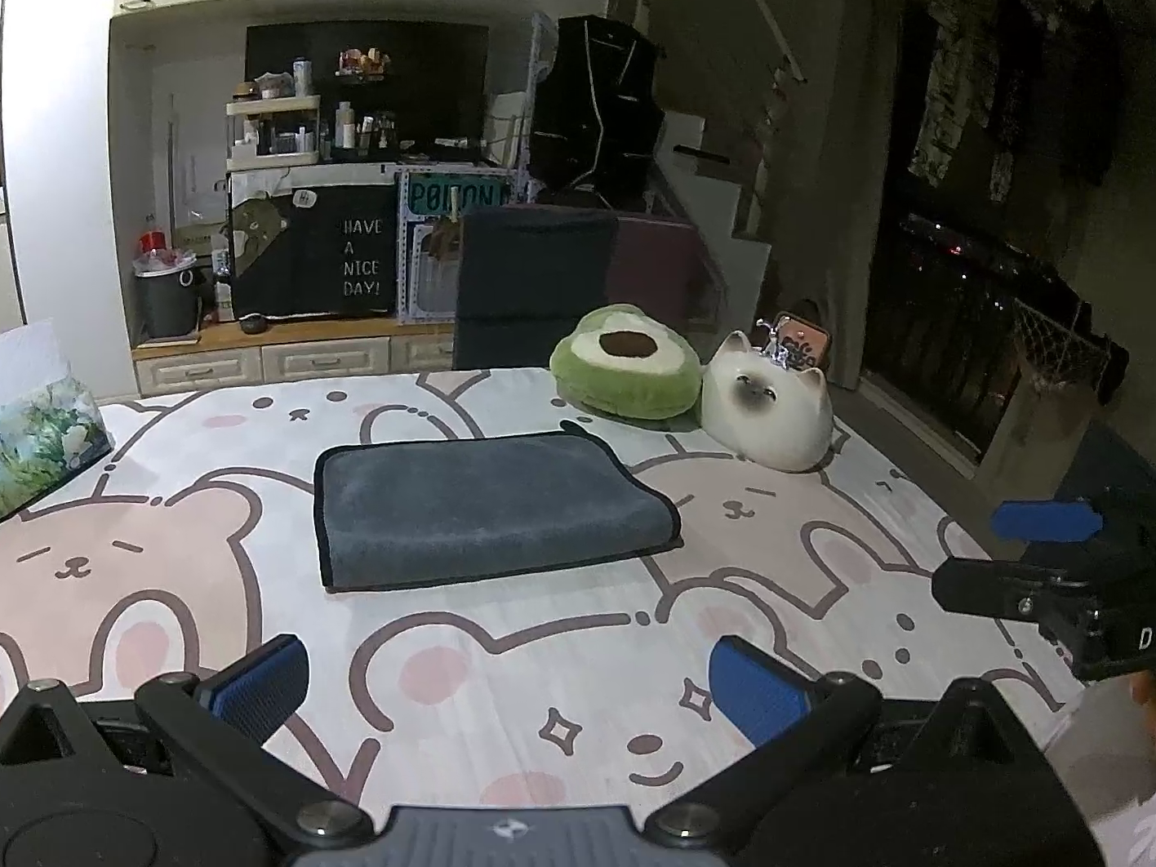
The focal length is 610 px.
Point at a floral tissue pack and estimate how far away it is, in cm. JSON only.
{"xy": [22, 424], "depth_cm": 46.3}
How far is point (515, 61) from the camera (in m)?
1.816
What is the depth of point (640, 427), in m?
0.698
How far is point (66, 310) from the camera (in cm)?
171.6
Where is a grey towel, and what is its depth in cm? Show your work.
Location: (412, 513)
Opposite edges: (315, 523), (647, 488)
Apparent size = sqrt((647 - 315)^2 + (523 - 488)^2) = 334 px
True size: about 29.6 cm
Distance = focal length * true size / apparent size = 610 * 29.6 / 334 = 54.1 cm
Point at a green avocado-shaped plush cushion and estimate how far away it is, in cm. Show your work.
Location: (625, 365)
Opposite edges: (562, 340), (700, 386)
Apparent size = sqrt((700 - 562)^2 + (386 - 340)^2) = 145 px
True size: about 16.9 cm
Distance = focal length * true size / apparent size = 610 * 16.9 / 145 = 71.1 cm
